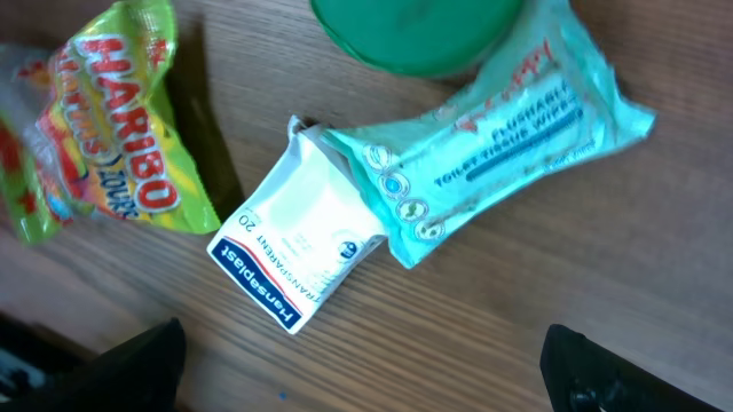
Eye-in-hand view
**Question:** How far must the end effector move forward until its tips are level with the round container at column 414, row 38? (Unit: meters) Tell me briefly.
**Answer:** 0.054 meters ahead.

**Question:** To have my jaws aim straight at the teal packet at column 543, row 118, which way in my camera view: up or down? Tell me briefly.
**Answer:** Shift up, then it points at the teal packet.

**Question:** Is the teal packet sitting left or right of the fingertips? Tell me briefly.
**Answer:** Right, judging by the image.

**Question:** In which lateral direction, left or right, does the round container sit relative to the gripper? Tell me briefly.
**Answer:** Going by the photo, right.

**Question:** What vertical correction in the tool frame aligns the tool tip with the round container? (Unit: meters) Tell me briefly.
**Answer:** Move 0.070 meters up.

**Question:** How deep is the teal packet relative to the fingertips, in the gripper's pointing direction? (Unit: meters) Tell me briefly.
**Answer:** Estimated 0.074 meters.

